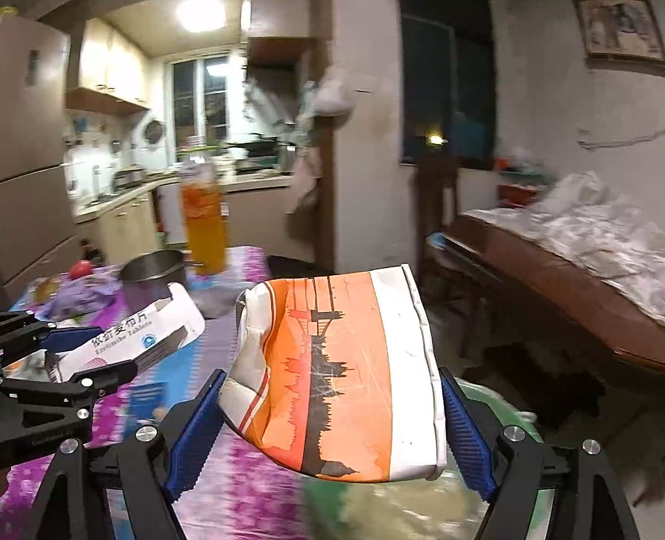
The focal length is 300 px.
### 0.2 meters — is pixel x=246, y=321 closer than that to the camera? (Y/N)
Y.

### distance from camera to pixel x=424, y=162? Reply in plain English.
Maybe 1.51 meters.

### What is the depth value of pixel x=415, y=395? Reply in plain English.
0.09 meters or so.

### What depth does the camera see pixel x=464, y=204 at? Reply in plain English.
Looks like 1.73 meters.

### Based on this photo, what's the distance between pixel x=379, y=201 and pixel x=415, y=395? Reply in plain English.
Close to 1.56 meters.

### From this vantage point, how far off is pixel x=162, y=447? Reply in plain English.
Around 0.06 meters.

